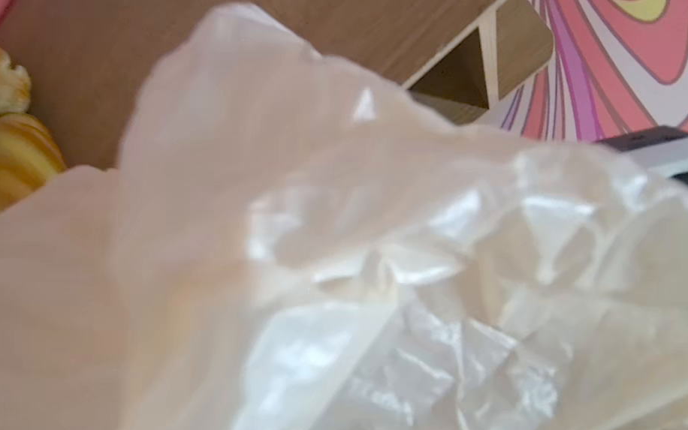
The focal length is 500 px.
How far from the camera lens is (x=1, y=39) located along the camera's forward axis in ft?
1.361

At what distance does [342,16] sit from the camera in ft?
1.088

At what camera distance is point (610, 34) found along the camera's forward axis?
0.641 metres

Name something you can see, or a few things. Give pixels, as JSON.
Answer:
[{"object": "plastic bag", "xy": [423, 308]}]

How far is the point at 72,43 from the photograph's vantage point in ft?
1.292
